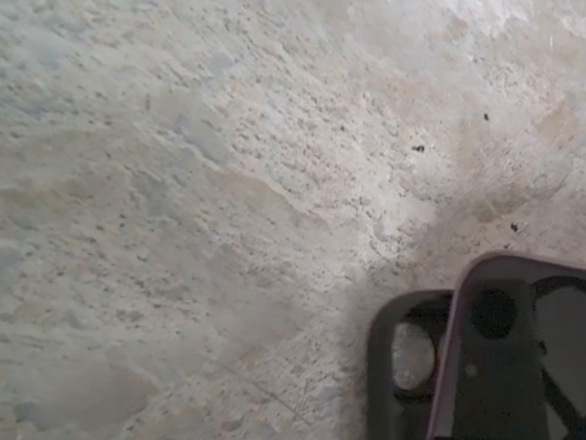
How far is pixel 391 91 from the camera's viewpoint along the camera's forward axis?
160mm

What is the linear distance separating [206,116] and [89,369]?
0.056 m

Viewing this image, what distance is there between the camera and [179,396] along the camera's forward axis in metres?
0.125

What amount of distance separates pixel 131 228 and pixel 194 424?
1.59 inches

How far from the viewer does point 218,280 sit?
5.22 inches

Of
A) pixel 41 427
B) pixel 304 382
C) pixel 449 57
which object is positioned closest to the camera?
pixel 41 427

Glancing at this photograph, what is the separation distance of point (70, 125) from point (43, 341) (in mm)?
39

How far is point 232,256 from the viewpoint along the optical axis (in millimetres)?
135

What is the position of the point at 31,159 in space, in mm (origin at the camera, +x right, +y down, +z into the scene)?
(-48, -9, 123)

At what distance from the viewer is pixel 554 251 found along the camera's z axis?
17.7 cm

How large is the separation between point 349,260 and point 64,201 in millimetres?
63

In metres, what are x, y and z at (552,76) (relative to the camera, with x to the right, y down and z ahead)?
(0.085, -0.043, 0.187)

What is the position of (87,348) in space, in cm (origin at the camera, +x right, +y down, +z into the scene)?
(-3.9, 2.4, 12.0)

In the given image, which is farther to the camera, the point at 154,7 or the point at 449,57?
the point at 449,57

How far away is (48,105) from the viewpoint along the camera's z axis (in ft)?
0.413

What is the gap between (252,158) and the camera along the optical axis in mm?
141

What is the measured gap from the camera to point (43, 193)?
4.82 inches

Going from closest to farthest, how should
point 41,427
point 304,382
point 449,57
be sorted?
point 41,427 → point 304,382 → point 449,57

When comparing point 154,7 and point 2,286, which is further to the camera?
point 154,7

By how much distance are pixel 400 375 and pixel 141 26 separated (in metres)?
0.095

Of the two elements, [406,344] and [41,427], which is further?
[406,344]

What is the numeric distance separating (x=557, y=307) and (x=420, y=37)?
0.080m

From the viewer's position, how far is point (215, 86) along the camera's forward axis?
140 mm
